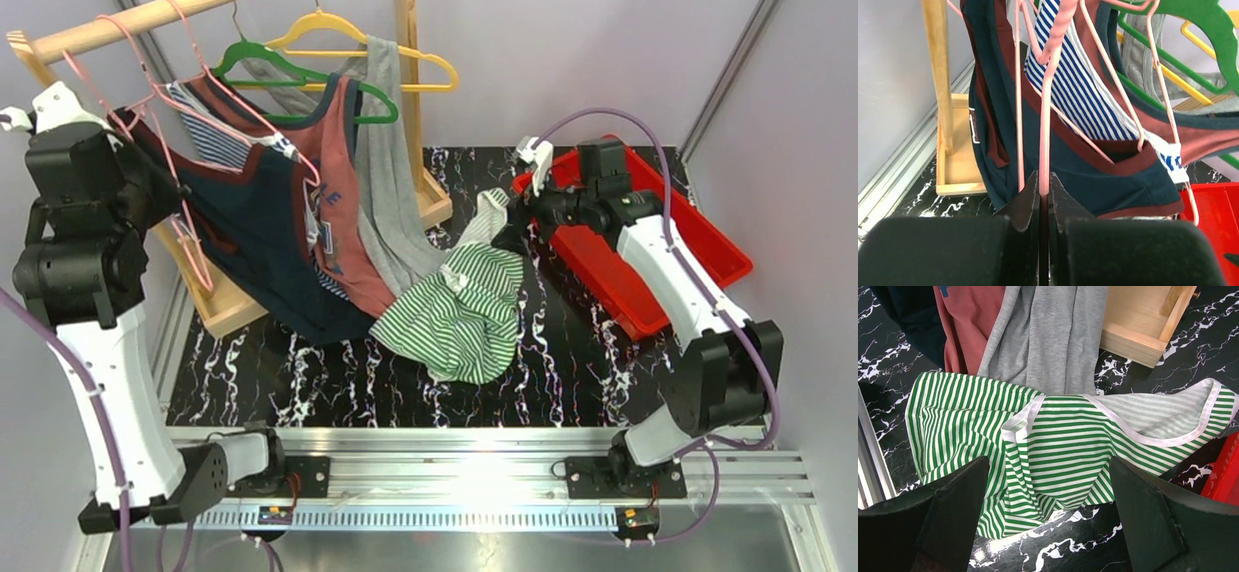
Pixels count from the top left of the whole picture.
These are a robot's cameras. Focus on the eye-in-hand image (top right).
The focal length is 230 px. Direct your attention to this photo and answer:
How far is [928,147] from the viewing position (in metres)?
0.572

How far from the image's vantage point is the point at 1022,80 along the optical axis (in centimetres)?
28.0

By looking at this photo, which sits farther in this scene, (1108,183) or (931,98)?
(931,98)

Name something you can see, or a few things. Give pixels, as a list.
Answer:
- pink wire hanger [1045, 107]

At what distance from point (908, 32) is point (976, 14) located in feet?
0.635

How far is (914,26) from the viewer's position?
38.5cm

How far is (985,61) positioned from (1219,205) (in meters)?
0.921

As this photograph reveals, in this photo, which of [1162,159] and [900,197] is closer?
[1162,159]

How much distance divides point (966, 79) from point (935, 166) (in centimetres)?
28.2

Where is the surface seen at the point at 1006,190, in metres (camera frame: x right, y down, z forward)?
(-0.081, 0.087, 0.439)

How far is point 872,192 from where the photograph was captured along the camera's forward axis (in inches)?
19.90

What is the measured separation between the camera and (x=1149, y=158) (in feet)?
0.724

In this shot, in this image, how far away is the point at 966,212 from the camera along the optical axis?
0.540 m

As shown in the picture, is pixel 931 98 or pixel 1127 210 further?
pixel 931 98

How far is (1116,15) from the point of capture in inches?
11.57

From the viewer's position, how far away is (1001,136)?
0.379 m

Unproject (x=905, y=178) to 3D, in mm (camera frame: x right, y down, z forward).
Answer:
(-330, 77, 530)

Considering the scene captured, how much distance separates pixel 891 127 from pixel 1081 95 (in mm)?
428
